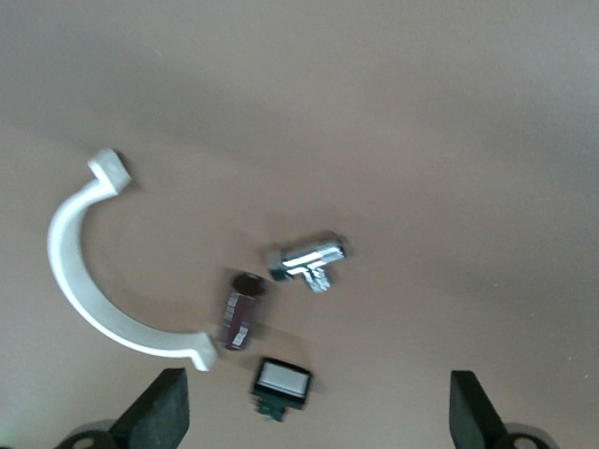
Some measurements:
do i go right to grab the white curved clip? True or false?
Answer:
False.
What is the up/down distance the TCP must travel in the tool frame to align with the white curved clip? Tell me briefly.
Answer:
0.005 metres up.
What's the approach-axis offset to the white curved clip from the fingertips? Tell me briefly.
Answer:
Estimated 0.204 metres.
